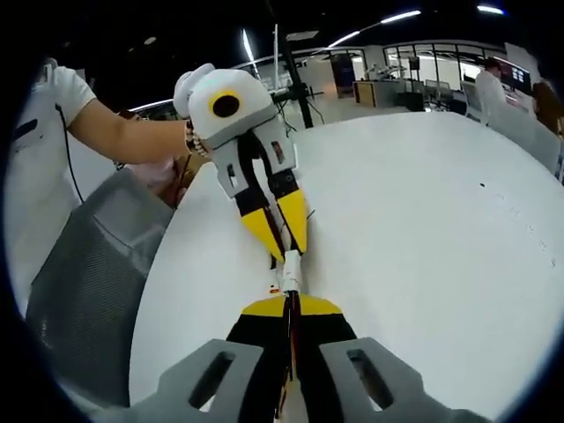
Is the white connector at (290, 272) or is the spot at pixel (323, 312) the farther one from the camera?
I think the white connector at (290, 272).
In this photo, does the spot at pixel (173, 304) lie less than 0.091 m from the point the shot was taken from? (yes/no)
no
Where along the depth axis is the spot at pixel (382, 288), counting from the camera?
Its depth is about 0.144 m.
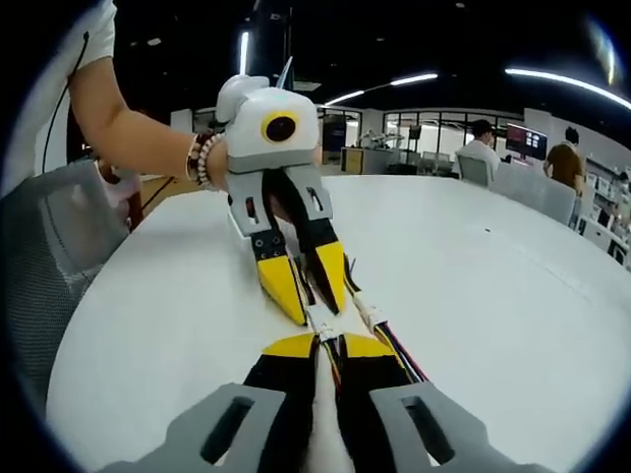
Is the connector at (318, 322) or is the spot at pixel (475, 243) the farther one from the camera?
I think the spot at pixel (475, 243).
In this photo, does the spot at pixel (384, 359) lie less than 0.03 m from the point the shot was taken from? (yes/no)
no
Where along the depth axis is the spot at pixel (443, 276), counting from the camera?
Its depth is about 0.180 m.
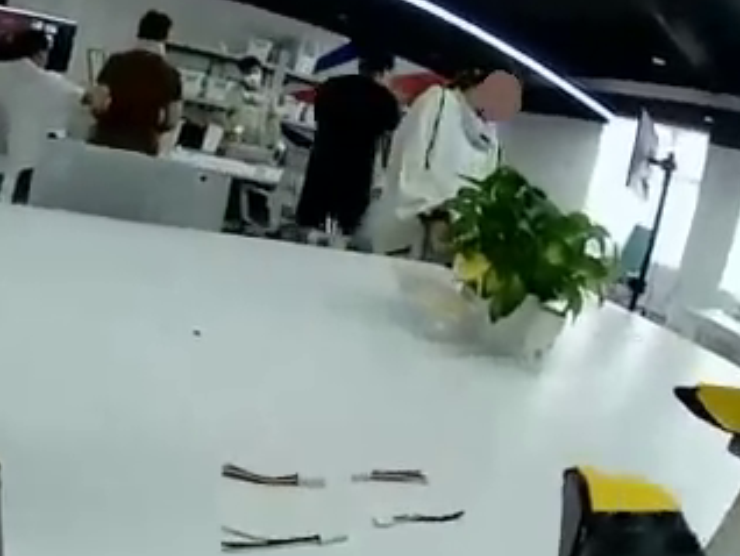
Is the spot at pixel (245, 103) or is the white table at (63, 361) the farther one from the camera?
I think the spot at pixel (245, 103).
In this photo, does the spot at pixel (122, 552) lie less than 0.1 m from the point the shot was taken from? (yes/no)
no
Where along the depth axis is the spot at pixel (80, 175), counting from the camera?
Its depth is about 1.052 m.
